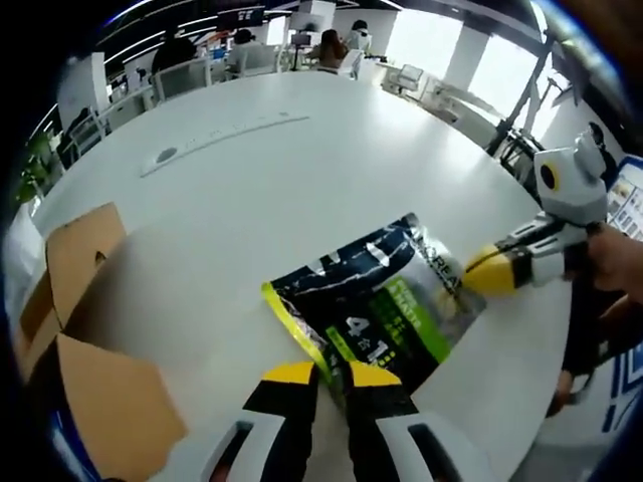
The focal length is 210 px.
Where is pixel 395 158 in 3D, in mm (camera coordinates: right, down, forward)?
(93, -149, 275)

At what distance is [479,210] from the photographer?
0.250m

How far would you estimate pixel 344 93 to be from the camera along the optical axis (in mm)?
448

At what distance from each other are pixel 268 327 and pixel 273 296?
0.072 ft

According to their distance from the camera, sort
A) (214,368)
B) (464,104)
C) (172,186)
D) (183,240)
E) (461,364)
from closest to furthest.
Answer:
(214,368), (461,364), (183,240), (172,186), (464,104)

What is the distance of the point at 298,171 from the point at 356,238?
109 millimetres

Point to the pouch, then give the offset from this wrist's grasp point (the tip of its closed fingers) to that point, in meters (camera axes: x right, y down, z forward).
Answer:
(377, 307), offset (0.036, -0.015, 0.027)

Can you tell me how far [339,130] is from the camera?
30.0 cm

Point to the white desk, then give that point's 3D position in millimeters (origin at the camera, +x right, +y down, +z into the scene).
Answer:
(280,171), at (-58, -101, 222)

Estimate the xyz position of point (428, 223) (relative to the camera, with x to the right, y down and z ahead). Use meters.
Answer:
(0.105, -0.040, 0.211)

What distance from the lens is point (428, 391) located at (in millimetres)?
123

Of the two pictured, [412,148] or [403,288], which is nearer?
[403,288]

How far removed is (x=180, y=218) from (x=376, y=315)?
0.666ft

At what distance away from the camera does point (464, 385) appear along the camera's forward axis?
12.6cm

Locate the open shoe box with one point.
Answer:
(75, 301)

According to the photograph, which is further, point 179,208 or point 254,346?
point 179,208

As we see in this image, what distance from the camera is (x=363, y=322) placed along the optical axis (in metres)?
0.144

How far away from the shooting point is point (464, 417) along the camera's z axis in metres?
0.111

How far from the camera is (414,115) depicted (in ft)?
1.430

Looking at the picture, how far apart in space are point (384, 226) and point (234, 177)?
0.563 ft
